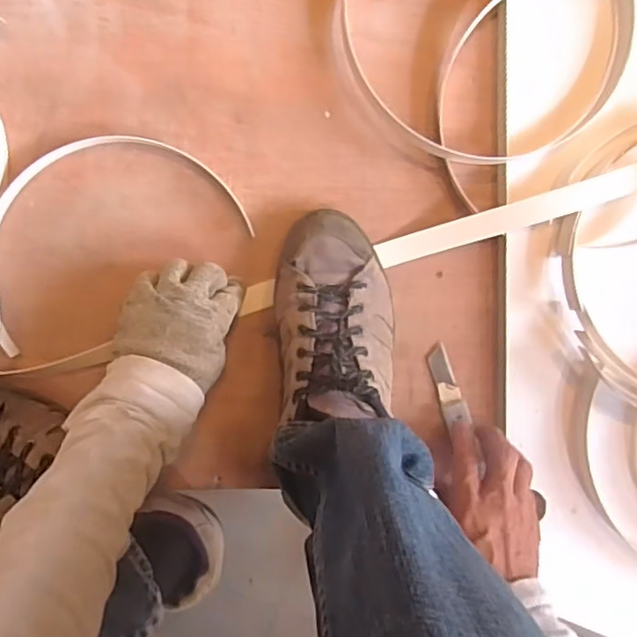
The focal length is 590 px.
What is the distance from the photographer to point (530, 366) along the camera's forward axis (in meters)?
0.559

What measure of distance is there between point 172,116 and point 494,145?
0.289 metres

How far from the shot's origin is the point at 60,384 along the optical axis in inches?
21.05

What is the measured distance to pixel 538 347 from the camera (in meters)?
0.555

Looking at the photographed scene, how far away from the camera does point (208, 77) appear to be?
1.647ft

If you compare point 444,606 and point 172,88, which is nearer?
point 444,606

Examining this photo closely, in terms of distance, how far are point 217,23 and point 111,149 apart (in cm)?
14.2

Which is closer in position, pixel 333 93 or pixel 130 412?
pixel 130 412

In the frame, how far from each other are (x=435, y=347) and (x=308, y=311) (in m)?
0.145

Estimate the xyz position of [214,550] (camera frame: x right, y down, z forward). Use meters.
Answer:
(-0.087, 0.193, 0.504)

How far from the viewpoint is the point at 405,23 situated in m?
0.519

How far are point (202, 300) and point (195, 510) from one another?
182 millimetres

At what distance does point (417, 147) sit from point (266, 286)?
7.32 inches

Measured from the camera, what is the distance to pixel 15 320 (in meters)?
0.504

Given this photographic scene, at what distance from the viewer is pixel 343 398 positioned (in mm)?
452

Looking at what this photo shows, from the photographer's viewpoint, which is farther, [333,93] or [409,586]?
[333,93]

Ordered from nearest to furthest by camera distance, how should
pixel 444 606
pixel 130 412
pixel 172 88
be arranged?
pixel 444 606
pixel 130 412
pixel 172 88

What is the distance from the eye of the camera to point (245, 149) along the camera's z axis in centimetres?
51.8

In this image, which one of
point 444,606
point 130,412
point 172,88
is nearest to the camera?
point 444,606

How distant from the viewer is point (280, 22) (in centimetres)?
50.6

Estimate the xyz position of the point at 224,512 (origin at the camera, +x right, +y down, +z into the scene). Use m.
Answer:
(-0.114, 0.234, 0.729)

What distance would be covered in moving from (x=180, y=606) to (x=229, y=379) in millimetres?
188

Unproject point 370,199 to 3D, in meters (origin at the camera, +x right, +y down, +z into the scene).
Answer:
(0.047, -0.109, 0.537)
